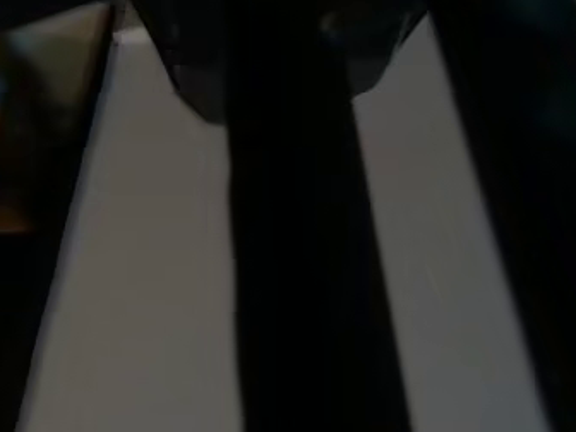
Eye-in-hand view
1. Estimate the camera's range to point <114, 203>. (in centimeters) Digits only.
55.2
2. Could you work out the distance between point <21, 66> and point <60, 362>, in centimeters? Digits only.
42.6
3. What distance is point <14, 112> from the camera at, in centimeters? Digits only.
75.4
